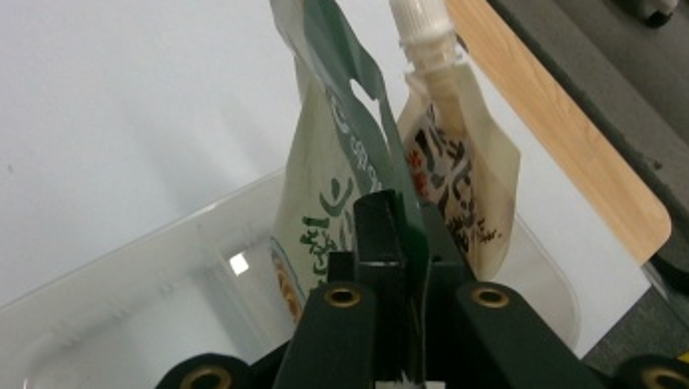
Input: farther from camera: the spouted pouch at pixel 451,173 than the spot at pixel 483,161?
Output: Yes.
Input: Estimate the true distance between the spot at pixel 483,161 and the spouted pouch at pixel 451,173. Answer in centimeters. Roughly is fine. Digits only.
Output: 4
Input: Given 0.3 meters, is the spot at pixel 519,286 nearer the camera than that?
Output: Yes.
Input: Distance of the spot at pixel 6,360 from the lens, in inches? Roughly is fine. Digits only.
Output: 8
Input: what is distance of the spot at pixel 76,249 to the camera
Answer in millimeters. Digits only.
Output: 233
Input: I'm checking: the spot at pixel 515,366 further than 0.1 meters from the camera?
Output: No.
